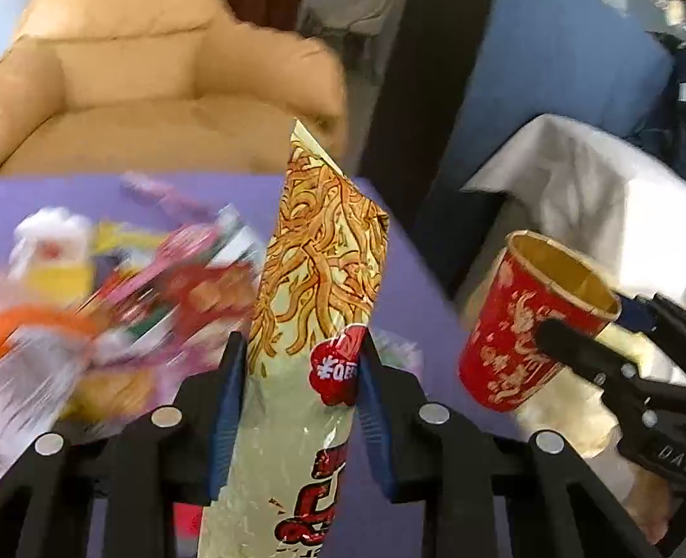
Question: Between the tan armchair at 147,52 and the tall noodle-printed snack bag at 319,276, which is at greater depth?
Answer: The tan armchair

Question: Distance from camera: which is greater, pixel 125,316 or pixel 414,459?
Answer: Pixel 125,316

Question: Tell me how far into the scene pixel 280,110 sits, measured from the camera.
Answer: 65.7 centimeters

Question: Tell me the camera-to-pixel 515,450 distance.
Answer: 7.6 centimeters

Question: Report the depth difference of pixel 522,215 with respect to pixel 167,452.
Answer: 62.0 centimeters

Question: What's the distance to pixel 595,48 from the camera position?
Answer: 54.5 centimeters

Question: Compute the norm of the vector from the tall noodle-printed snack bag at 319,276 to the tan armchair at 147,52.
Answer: 93.8 centimeters

